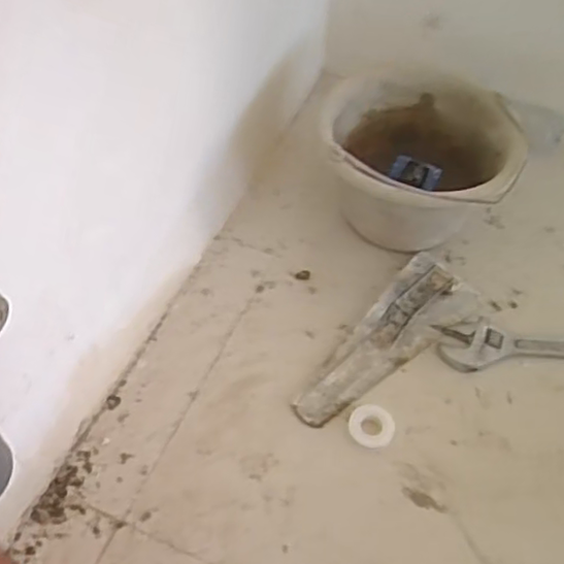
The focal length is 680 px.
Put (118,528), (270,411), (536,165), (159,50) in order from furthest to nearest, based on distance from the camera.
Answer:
1. (536,165)
2. (270,411)
3. (118,528)
4. (159,50)

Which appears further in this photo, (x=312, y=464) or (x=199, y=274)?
(x=199, y=274)

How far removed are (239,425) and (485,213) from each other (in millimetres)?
467

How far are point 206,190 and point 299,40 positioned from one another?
0.914ft

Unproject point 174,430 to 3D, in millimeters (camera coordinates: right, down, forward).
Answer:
(-122, 169, 777)

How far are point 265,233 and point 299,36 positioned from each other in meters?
0.283

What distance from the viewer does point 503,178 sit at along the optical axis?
79.9cm

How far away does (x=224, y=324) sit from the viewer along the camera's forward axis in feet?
2.806

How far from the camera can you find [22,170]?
0.506 m

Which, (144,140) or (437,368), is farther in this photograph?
(437,368)

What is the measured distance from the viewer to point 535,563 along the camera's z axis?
0.697 metres

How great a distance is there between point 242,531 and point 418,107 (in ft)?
1.959

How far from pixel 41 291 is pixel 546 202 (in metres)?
0.816

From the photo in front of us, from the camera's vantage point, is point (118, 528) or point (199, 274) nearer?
point (118, 528)

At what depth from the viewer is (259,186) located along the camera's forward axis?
99.6cm

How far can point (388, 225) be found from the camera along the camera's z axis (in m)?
0.848

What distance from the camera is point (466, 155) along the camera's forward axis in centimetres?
103.3

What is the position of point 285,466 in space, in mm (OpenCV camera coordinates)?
(3, 202, 749)

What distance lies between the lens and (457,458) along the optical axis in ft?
2.486

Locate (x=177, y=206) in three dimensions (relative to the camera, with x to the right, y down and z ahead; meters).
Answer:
(-0.122, -0.088, 0.799)

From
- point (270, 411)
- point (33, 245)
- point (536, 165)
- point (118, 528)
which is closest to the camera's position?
point (33, 245)

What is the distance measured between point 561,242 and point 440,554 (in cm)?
47.0

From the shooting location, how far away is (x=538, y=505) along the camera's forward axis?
2.390 feet
